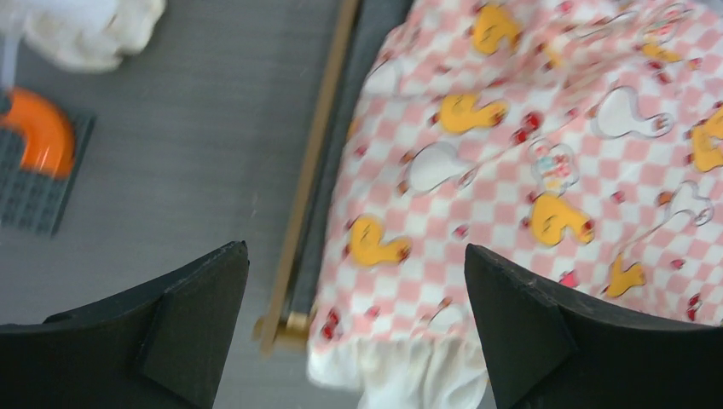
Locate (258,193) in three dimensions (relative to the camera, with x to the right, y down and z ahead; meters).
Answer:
(-0.109, -0.014, 0.393)

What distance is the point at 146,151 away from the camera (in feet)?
1.241

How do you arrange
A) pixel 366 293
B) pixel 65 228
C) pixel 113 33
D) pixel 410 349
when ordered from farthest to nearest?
pixel 65 228 > pixel 113 33 > pixel 410 349 > pixel 366 293

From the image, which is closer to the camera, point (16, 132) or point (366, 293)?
point (366, 293)

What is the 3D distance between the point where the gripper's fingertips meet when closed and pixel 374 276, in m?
0.113

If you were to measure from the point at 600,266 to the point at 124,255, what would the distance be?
43.5 cm

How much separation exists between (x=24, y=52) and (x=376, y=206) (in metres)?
0.391

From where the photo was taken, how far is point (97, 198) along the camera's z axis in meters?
0.373

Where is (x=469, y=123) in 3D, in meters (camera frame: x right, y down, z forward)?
(0.078, -0.061, 0.267)

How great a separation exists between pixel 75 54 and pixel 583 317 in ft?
1.459

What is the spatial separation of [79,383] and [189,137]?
1.190 feet

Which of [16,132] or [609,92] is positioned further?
[16,132]

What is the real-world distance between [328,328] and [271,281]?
13.8 centimetres

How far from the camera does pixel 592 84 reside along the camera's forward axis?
0.900 ft

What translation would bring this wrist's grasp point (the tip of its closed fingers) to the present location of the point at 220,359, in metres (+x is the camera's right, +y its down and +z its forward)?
(-0.044, 0.032, -0.029)

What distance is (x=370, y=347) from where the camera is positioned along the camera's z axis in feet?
0.937

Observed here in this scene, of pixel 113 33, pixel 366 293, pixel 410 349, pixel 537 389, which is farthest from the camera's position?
pixel 113 33

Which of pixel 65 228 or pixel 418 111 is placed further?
pixel 65 228

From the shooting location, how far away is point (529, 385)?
0.093 m

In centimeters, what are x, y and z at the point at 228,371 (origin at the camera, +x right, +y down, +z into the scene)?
(-14.1, 17.6, 39.1)

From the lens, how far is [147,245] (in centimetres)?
38.0

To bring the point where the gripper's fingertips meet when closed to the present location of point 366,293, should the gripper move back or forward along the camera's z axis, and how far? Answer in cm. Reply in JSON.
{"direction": "forward", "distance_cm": 11.1}

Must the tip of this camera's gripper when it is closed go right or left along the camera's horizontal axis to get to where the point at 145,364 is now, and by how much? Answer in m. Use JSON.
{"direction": "left", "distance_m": 0.044}

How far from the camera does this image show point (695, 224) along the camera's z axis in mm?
292

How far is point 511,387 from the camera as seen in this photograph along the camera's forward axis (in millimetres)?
105

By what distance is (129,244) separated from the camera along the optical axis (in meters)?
0.377

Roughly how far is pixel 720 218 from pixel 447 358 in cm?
24.9
